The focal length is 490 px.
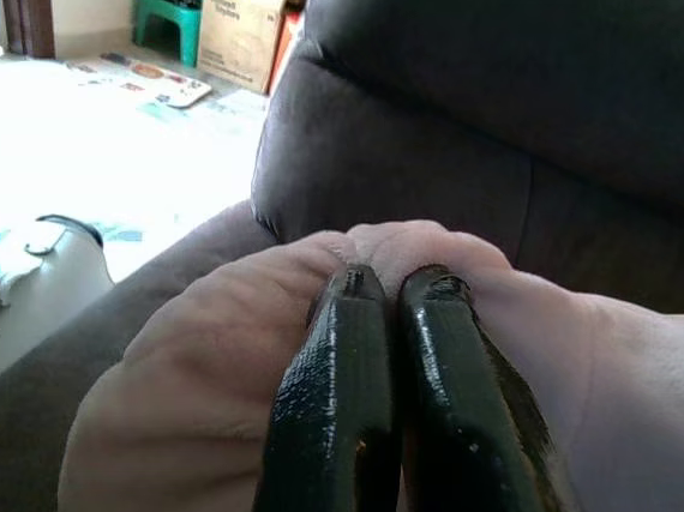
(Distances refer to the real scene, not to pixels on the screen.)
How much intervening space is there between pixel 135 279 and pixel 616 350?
0.42m

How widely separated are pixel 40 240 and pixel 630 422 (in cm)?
97.8

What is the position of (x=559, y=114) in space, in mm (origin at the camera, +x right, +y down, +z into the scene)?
(193, -126, 427)

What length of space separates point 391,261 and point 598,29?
39.9 centimetres

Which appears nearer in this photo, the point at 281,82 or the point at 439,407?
the point at 439,407

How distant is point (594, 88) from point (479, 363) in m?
0.43

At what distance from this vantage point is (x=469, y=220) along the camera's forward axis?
0.46m

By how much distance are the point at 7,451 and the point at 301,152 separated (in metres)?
0.34

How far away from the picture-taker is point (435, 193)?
465mm

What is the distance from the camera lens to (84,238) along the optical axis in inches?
37.01

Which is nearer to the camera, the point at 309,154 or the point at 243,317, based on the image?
the point at 243,317

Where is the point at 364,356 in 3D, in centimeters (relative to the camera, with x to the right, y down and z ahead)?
(0.3, 1.3, 6.4)

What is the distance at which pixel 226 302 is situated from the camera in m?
0.10

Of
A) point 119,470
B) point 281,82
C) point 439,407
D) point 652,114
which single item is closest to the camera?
point 439,407

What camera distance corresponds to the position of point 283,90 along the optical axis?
0.51 m

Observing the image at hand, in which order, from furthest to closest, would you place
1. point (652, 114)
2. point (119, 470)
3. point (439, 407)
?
point (652, 114)
point (119, 470)
point (439, 407)

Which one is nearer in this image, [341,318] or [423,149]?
[341,318]

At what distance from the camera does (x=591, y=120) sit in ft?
1.38

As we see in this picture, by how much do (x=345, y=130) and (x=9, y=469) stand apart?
1.207ft

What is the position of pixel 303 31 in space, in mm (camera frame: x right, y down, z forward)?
(-40, -230, 497)

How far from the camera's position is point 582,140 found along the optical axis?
17.04 inches

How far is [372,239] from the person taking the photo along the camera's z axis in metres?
0.11

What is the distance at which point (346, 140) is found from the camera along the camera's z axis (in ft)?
1.57
